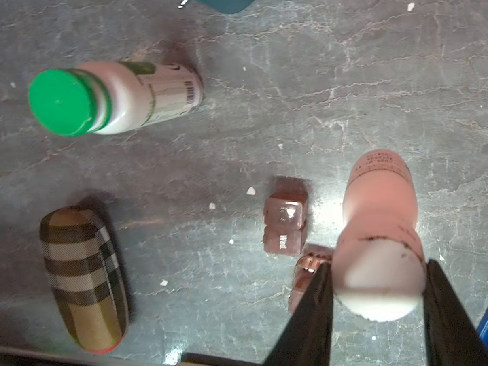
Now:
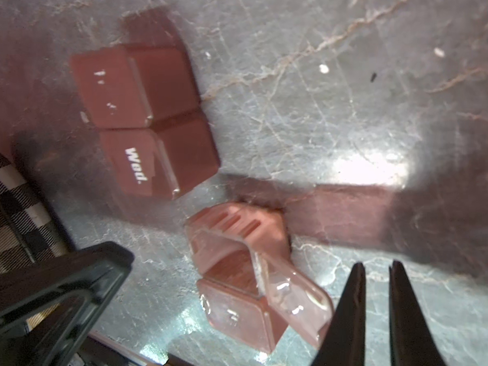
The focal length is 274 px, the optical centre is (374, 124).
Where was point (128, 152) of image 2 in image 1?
[281, 236]
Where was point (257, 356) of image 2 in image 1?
hidden
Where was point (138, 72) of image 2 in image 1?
[303, 211]
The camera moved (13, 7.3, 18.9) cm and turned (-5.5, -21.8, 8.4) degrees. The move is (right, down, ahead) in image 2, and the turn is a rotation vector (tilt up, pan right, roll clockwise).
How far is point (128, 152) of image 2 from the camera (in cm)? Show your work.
Same point in image 1: (281, 236)
Lens distortion: small, but non-square pixels can throw off triangulation
Depth by eye: about 11.0 cm
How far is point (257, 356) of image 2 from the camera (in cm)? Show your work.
Same point in image 1: hidden, so can't triangulate
Depth by eye: about 17.1 cm
